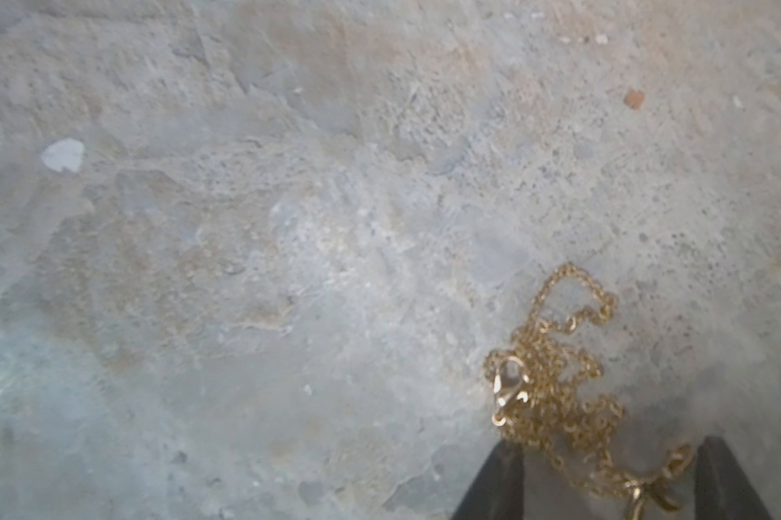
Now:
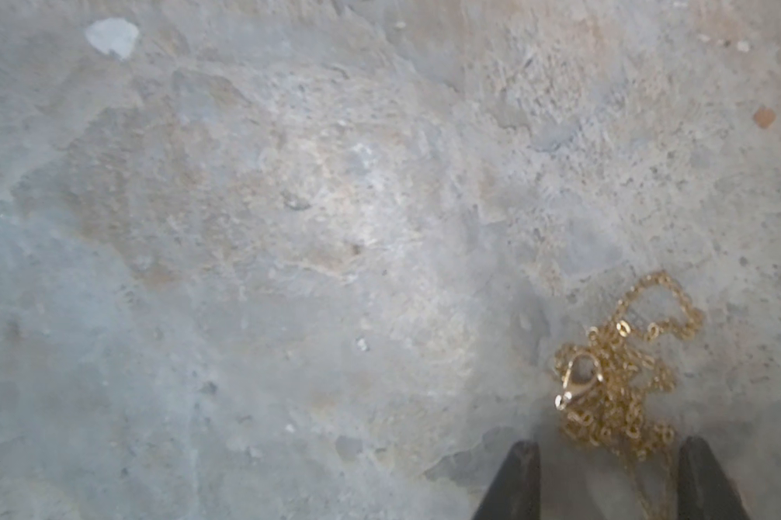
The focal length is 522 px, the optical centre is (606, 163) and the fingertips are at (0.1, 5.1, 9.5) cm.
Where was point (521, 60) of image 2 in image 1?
[407, 97]
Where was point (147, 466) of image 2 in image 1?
out of view
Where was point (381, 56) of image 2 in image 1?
[286, 121]
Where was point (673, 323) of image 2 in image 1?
[588, 311]
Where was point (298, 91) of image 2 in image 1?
[221, 168]
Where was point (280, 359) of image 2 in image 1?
[238, 418]
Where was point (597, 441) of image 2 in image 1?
[536, 441]
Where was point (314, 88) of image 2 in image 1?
[234, 162]
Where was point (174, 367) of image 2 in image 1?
[147, 444]
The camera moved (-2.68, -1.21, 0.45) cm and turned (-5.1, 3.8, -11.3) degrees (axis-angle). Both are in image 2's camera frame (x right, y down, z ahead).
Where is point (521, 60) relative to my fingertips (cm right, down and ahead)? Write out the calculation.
In image 1: (407, 97)
Lens distortion: small
Corrected for the turn = (407, 97) rotated by (5.1, -3.8, 11.3) degrees = (385, 4)
Shift in x = 385 - 521 = -136 px
Pixels from centre = 385 - 606 = -221 px
Depth = (focal length * move right - pixels from centre * move ahead) / shift = (522 * (-2.68) - (-221) * 0.45) / (-136) = (-1398.96 - (-99.45)) / (-136) = -1299.51 / (-136) = 9.6 cm
Right of the camera = (x - centre x) * depth / focal length = (521 - 606) * 9.6 / 522 = -1.6 cm
Down from the camera = (y - centre y) * depth / focal length = (60 - 163) * 9.6 / 522 = -1.9 cm
Offset = (right, down, depth) - fingertips = (-1.6, -1.9, 9.6) - (0.1, 5.1, 9.5) = (-1.7, -7.0, 0.1) cm
Between the fingers? no
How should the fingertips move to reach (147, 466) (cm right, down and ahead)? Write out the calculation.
In image 1: out of view, so can't triangulate
Estimated depth: about 10.1 cm
Right of the camera: about -8.9 cm
Down from the camera: about 5.5 cm
Offset = (right, down, depth) - fingertips = (-8.9, 5.5, 10.1) - (0.1, 5.1, 9.5) = (-9.0, 0.4, 0.6) cm
Between the fingers? no
